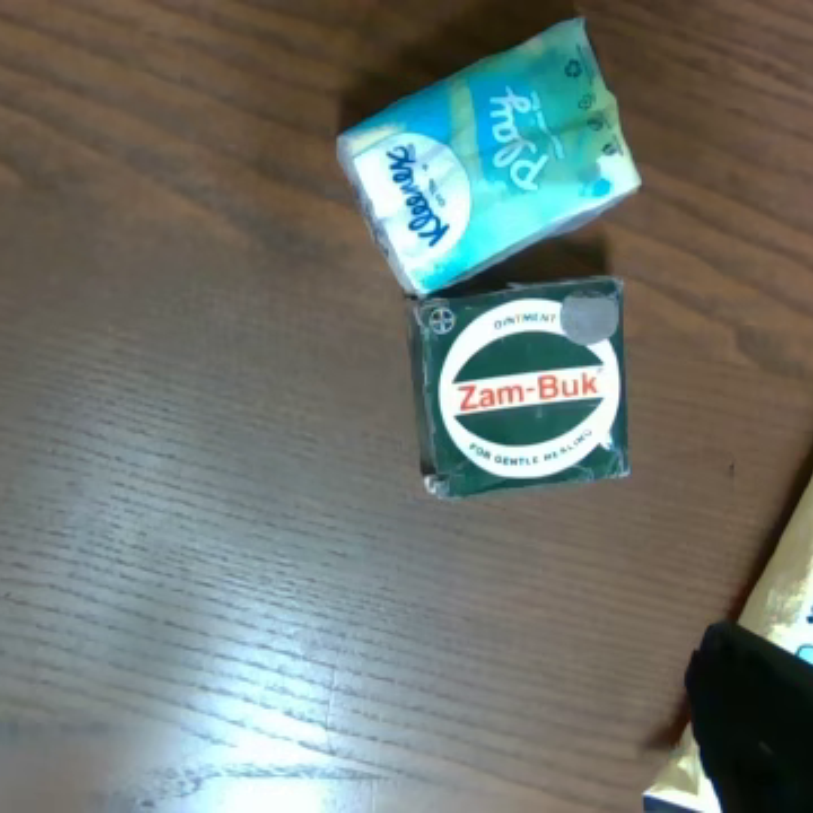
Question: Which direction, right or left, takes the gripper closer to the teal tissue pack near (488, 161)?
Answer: right

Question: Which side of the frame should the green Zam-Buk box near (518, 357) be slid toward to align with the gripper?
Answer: left

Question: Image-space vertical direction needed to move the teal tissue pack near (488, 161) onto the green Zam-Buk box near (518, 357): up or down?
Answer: down

